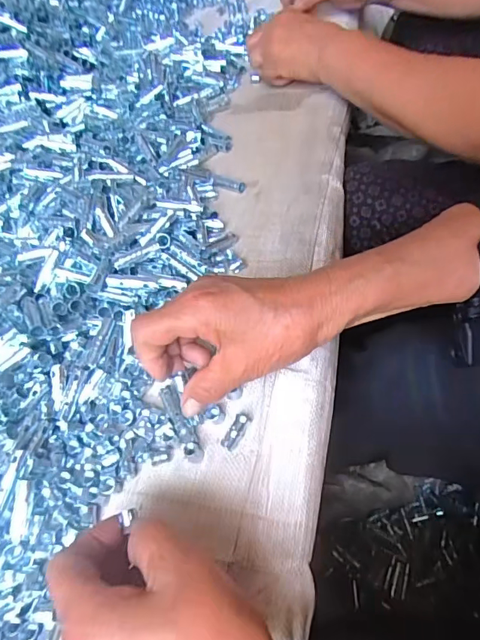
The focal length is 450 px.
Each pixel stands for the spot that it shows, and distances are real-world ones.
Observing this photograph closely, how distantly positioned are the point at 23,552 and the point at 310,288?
24.6 centimetres

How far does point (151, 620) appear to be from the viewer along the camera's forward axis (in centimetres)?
18.4

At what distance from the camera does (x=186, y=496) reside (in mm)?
294

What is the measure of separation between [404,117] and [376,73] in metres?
0.053

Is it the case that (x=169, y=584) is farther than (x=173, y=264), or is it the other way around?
(x=173, y=264)

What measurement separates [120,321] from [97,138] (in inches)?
9.87

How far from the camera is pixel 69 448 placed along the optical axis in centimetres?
32.4

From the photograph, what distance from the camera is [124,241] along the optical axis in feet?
1.255

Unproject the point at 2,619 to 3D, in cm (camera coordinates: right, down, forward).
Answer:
(-14.2, 18.0, 27.5)

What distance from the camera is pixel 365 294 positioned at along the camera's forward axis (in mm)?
272

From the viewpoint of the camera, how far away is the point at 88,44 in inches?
26.48

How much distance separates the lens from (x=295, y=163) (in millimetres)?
456

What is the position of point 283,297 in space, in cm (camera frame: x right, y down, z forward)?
(2.7, -1.3, 27.1)

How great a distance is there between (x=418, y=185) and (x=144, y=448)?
1.119 ft

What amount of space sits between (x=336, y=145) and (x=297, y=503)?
353 millimetres

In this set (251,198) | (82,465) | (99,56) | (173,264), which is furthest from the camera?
(99,56)

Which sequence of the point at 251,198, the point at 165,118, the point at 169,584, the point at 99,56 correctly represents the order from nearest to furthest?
the point at 169,584, the point at 251,198, the point at 165,118, the point at 99,56

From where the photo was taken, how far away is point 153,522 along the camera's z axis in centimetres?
22.7

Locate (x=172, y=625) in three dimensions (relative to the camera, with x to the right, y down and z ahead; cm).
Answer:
(-2.7, 12.4, 18.1)

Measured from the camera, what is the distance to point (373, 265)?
27.6 centimetres

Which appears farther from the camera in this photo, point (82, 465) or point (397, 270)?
point (82, 465)

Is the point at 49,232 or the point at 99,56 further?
the point at 99,56

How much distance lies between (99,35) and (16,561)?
679 millimetres
